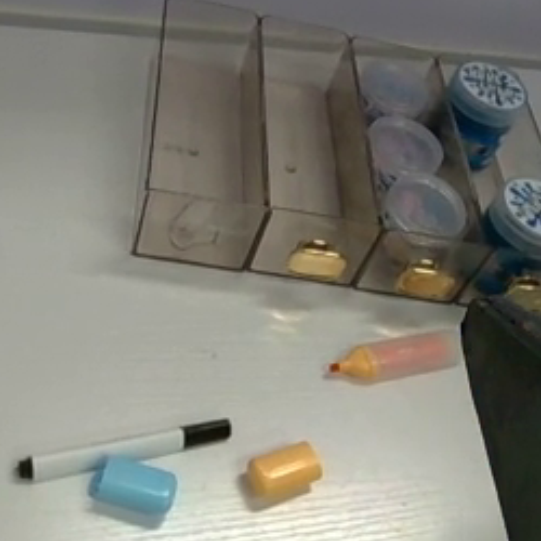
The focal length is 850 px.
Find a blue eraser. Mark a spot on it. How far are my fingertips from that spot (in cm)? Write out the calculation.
Where the fingertips would meet: at (210, 312), depth ≈ 14.9 cm
Blue eraser: at (124, 483), depth ≈ 44.6 cm
Ahead = object depth - fingertip depth = 44.6 - 14.9 = 29.7 cm
Right of the fingertips ≈ -5.7 cm
Down from the fingertips ≈ 12.3 cm
Distance = √(ahead² + right² + down²) = √(29.7² + (-5.7)² + 12.3²) = 32.6 cm
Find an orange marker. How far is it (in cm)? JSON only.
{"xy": [418, 353], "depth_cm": 56.7}
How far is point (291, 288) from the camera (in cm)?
58.5
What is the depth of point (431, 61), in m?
0.720
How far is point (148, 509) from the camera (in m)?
0.446
